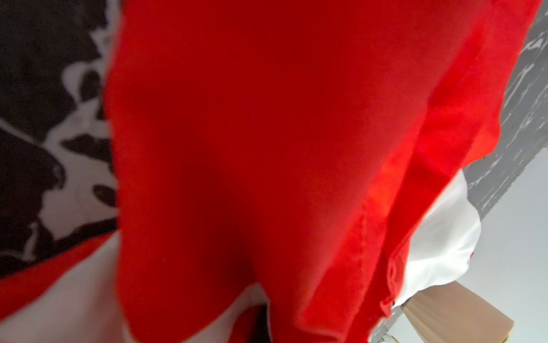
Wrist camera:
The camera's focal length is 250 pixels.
Question: How far from the point at column 427, row 313 is the point at column 539, row 157 (centimetres)?
Answer: About 35.1 centimeters apart.

Question: From where the camera is, is the point at column 521, row 68 the more distant one compared to the point at column 86, row 230?
Answer: Yes.

Question: Is the point at column 249, row 339 more than 16 centimeters from where the picture was taken?
Answer: No.

Question: which of the point at column 21, row 76 and the point at column 427, row 313 does the camera see from farther away
Answer: It's the point at column 427, row 313.

